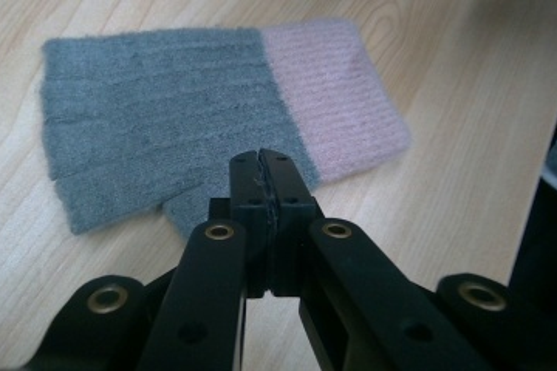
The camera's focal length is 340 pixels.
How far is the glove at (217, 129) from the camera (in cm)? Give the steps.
Real span ≈ 15.6 cm
Edges: (44, 144), (397, 114)
Span in the image = √((397 - 44)² + (144 - 114)²) = 354 px
Distance from the camera = focal length · real span / span in the image = 340 · 15.6 / 354 = 15.0 cm
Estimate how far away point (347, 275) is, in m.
0.06
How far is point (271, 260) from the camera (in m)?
0.08
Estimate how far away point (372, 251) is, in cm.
6.9
